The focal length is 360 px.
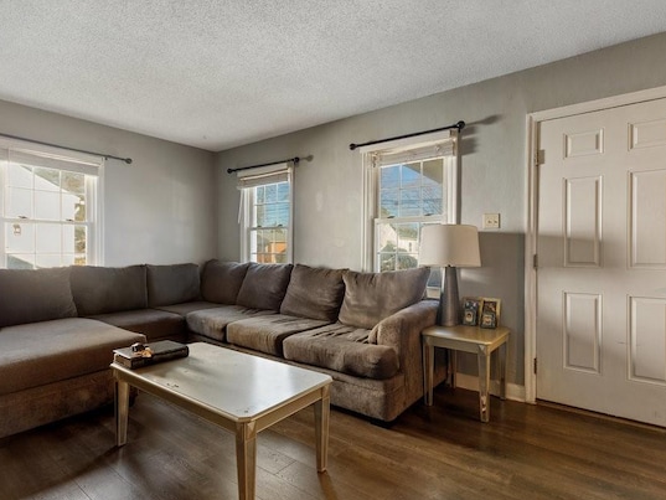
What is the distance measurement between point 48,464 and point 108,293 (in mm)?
1994

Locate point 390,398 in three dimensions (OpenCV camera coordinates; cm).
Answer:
(35, 90, 219)

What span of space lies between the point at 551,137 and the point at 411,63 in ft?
3.61

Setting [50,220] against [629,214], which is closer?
[629,214]

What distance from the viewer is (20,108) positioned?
3268 mm

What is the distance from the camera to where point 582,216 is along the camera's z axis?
2.41 meters

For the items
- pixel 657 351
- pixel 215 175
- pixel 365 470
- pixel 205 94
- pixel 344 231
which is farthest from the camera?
pixel 215 175

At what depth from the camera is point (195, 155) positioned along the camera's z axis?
15.3ft

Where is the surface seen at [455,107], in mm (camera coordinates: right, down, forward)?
(988, -1146, 2920)

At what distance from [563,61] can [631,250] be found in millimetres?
1338

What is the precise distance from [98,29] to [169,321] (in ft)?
7.63

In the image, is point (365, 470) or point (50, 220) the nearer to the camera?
point (365, 470)

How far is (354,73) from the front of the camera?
2.68 m

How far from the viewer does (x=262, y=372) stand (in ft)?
6.08

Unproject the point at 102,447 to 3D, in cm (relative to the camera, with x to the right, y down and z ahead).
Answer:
(-125, 107, 197)

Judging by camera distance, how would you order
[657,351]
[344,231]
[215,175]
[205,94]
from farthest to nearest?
[215,175]
[344,231]
[205,94]
[657,351]

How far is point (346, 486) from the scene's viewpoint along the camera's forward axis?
1.64m

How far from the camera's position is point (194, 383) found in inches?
66.7

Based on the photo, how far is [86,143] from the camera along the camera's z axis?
12.1 ft

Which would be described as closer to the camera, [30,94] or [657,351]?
[657,351]

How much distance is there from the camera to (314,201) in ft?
12.6

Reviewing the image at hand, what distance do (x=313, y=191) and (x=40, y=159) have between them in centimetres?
254

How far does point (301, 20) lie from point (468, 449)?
99.9 inches
